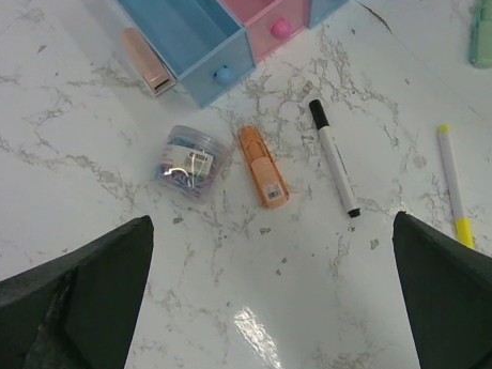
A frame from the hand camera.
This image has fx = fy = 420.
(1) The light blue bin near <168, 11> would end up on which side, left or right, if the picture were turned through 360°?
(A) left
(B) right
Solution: A
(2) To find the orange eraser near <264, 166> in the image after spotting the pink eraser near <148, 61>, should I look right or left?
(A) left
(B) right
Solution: B
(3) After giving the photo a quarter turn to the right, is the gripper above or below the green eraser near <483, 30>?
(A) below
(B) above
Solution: B
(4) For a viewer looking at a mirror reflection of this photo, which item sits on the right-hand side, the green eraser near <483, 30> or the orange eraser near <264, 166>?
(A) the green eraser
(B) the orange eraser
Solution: B
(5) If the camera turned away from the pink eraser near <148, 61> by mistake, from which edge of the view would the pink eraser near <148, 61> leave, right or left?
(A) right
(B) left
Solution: B
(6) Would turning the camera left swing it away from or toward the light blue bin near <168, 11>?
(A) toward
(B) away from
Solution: A
